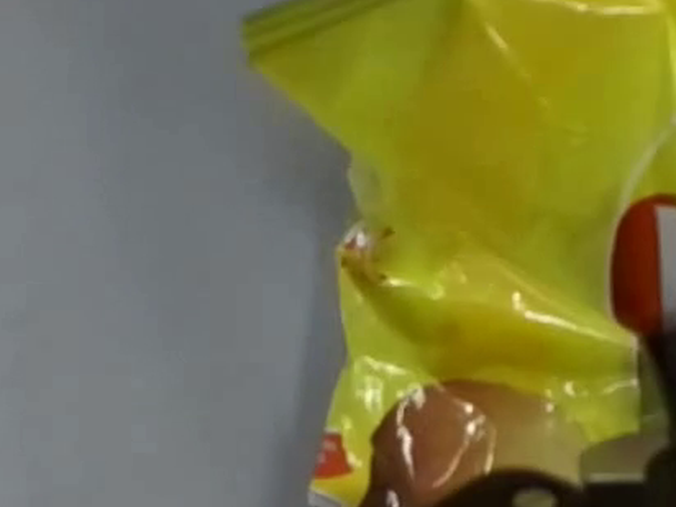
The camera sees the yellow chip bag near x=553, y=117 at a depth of 162 millimeters.
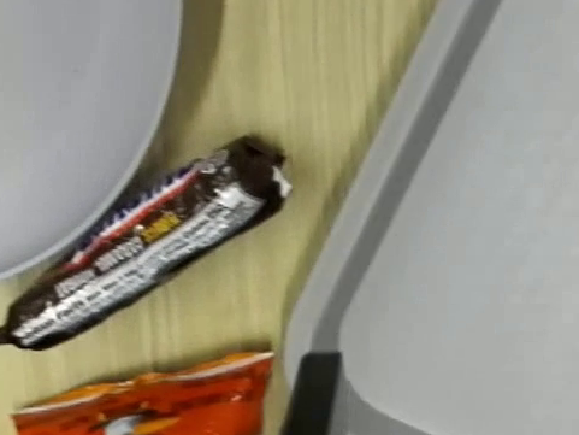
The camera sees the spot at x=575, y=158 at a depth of 322 millimeters.
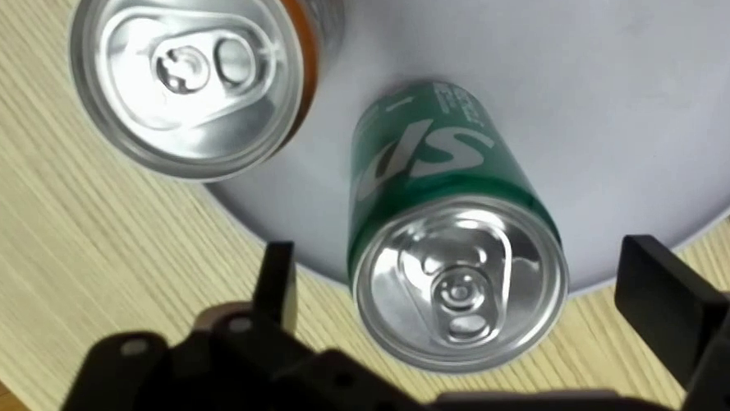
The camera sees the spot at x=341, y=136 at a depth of 244 millimeters.
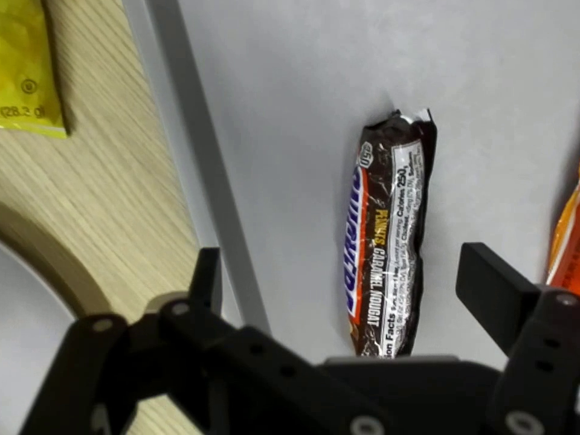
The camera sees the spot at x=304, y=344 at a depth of 246 millimeters.
